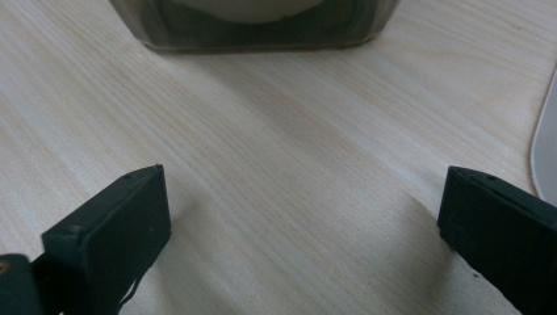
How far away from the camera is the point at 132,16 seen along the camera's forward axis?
0.11 m

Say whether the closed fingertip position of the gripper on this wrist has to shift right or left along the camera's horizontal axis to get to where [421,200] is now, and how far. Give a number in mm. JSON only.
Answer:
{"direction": "right", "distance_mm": 43}

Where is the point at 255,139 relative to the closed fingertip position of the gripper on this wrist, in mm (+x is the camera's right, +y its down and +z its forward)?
(-18, -16, 1)

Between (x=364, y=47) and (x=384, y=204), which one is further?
(x=364, y=47)

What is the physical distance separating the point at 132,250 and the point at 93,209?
1.3 centimetres

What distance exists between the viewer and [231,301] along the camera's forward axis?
88mm

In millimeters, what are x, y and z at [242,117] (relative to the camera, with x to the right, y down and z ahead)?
(-14, -17, 118)

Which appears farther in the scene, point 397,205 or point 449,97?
point 449,97

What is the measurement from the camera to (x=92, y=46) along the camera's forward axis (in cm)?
13.6

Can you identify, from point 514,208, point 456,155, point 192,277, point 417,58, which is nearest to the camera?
point 514,208

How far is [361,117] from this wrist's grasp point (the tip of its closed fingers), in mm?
37

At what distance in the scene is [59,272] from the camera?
0.172 ft

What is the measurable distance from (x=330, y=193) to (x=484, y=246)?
0.05 meters

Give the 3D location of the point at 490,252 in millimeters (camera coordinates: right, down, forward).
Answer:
(53, 23, 70)

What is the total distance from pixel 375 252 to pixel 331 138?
0.04 metres

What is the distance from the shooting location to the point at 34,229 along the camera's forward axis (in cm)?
9.7

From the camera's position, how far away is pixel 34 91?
0.406 feet

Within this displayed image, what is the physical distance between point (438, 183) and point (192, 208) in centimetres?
9.1

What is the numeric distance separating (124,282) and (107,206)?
0.02 meters

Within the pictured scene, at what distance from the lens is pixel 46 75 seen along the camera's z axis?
0.13 meters

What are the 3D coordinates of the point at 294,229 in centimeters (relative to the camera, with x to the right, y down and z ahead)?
(0.6, 2.4, 9.8)

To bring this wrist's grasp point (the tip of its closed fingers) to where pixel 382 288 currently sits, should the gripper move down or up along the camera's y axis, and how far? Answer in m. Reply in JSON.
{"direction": "down", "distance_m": 0.033}

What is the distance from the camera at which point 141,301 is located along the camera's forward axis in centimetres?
8.8

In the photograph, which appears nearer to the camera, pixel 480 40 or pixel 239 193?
pixel 239 193

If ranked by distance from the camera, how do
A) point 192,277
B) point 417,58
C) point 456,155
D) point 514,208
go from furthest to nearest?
point 417,58, point 456,155, point 192,277, point 514,208

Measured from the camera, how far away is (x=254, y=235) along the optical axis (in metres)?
0.10
